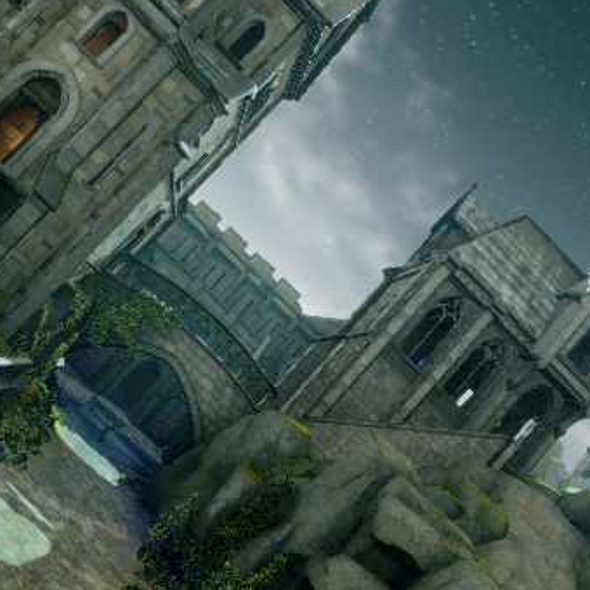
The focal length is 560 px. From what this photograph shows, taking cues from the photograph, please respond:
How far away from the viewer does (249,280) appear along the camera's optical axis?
45984 mm

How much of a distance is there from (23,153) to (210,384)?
36.3 feet

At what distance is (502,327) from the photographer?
29620mm

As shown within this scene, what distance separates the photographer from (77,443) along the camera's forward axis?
76.0 ft

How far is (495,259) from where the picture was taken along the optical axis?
30.8m

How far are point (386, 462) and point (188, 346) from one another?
985cm

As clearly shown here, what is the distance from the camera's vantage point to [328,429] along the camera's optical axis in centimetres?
2473

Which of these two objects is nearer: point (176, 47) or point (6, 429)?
point (6, 429)

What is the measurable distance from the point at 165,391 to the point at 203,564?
22.2 meters

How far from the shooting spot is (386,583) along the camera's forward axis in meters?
14.9

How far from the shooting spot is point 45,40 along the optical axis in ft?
65.7

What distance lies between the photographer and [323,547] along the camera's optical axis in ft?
54.5

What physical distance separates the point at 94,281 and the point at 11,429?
7673 mm

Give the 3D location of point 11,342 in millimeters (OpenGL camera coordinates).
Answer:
(-10012, -1759, -19002)

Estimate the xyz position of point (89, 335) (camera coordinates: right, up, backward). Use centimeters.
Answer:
(-855, -180, -2257)

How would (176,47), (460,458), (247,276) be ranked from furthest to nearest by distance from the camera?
(247,276)
(460,458)
(176,47)

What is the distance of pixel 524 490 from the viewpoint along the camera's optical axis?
2465 centimetres

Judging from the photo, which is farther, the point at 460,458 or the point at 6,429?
the point at 460,458

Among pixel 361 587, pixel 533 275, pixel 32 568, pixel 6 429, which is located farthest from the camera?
pixel 533 275

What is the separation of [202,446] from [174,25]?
15658 millimetres

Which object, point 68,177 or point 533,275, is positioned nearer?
point 68,177

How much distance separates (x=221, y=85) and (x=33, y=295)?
32.7 ft

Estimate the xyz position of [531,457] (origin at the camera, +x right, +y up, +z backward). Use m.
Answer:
(12.46, -8.73, -29.05)
